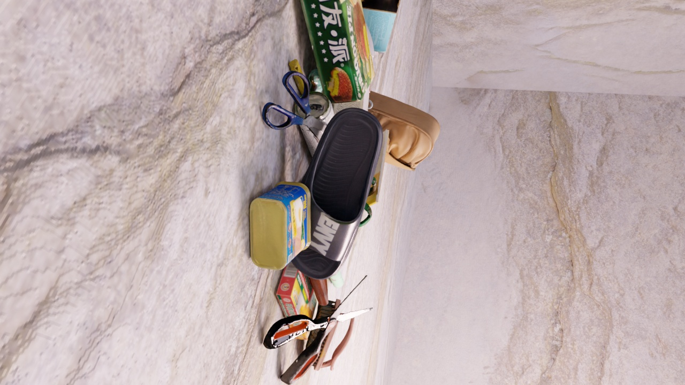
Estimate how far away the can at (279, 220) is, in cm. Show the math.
Edge pixels: (279, 182), (279, 269)
Physical size parallel to the image plane ≈ 11.8 cm
Size in pixels = 269 - 182 = 87 px
Focal length ≈ 490 px
Depth = focal length × physical size / size in pixels = 490 × 11.8 / 87 = 66.5 cm
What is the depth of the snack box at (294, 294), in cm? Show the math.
Edge pixels: (290, 263), (311, 318)
Physical size parallel to the image plane ≈ 9.8 cm
Size in pixels = √((311 - 290)² + (318 - 263)²) = 59 px
Depth = focal length × physical size / size in pixels = 490 × 9.8 / 59 = 81.4 cm
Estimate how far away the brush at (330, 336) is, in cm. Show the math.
Edge pixels: (339, 299), (315, 370)
Physical size parallel to the image plane ≈ 13.6 cm
Size in pixels = √((339 - 315)² + (370 - 299)²) = 75 px
Depth = focal length × physical size / size in pixels = 490 × 13.6 / 75 = 88.9 cm
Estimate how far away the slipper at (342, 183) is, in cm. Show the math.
Edge pixels: (356, 108), (312, 278)
Physical size parallel to the image plane ≈ 25.6 cm
Size in pixels = √((356 - 312)² + (278 - 108)²) = 176 px
Depth = focal length × physical size / size in pixels = 490 × 25.6 / 176 = 71.3 cm
